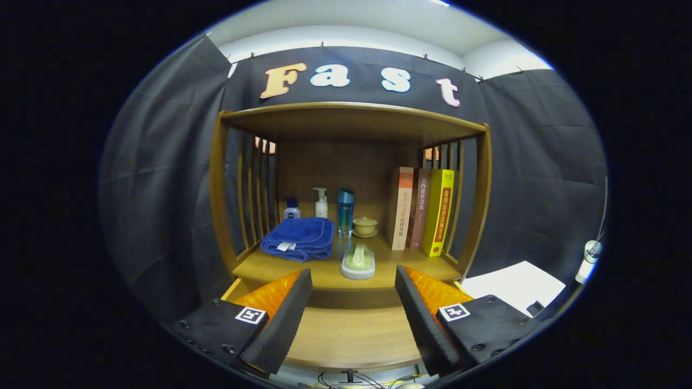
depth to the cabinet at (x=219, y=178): 28.5 cm
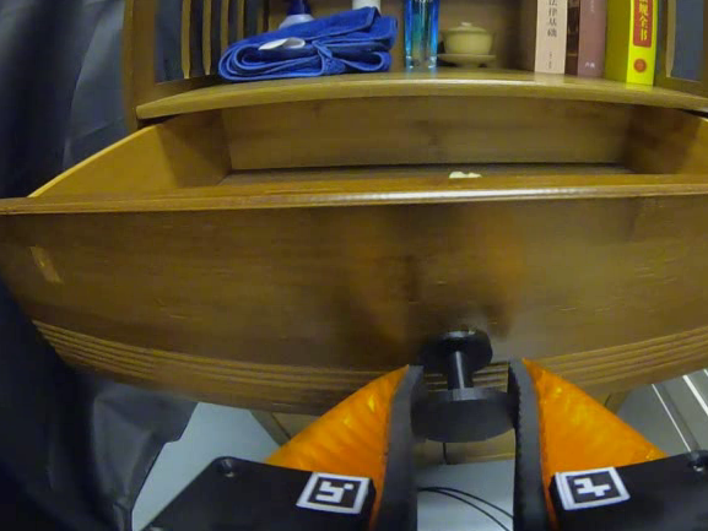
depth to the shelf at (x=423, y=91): 26.6 cm
